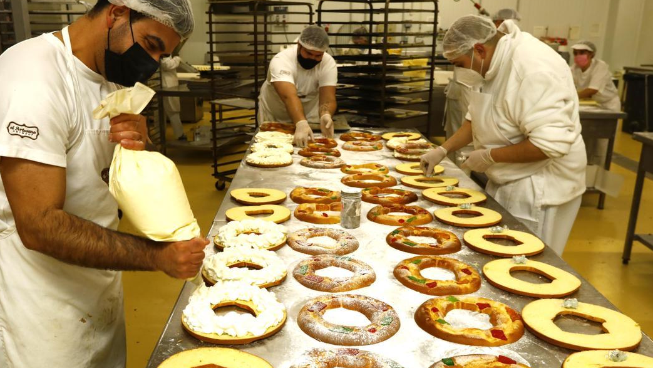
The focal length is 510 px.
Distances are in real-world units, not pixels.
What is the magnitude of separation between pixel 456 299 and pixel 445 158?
199 cm

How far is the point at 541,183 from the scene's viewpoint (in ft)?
8.73

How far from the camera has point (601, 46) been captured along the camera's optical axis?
10840 millimetres

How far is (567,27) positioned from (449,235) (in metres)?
10.2

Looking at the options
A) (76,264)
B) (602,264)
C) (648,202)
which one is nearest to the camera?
(76,264)

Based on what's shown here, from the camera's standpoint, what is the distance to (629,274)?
4.04 meters

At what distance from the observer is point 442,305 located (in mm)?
1584

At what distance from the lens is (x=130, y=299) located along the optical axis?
3515mm

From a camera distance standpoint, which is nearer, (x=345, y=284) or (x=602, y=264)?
(x=345, y=284)

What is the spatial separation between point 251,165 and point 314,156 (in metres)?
0.42

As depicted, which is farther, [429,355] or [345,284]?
[345,284]

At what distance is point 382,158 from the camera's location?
11.5 feet

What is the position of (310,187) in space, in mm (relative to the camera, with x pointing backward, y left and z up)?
(-2752, 84, -20)

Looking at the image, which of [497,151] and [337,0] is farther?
[337,0]

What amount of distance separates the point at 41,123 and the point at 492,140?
2.18m

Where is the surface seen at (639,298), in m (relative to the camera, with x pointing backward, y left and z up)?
(-3.66, -2.24, -0.82)

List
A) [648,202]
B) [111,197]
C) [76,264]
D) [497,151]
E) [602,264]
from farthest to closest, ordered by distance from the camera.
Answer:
[648,202] > [602,264] > [497,151] > [111,197] > [76,264]

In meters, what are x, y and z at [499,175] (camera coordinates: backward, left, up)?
(-2.76, -0.93, 0.05)

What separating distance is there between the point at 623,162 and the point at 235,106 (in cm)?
550

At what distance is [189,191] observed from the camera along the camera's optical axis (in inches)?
229

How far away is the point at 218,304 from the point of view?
154 cm

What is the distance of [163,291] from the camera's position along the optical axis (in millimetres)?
3635

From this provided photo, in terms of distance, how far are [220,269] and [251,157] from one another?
63.4 inches
